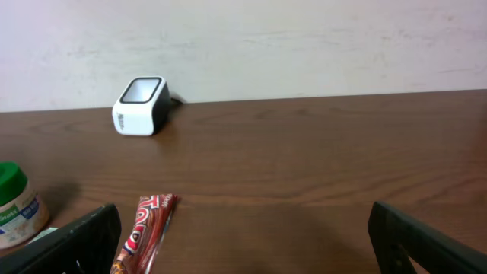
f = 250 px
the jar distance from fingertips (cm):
32
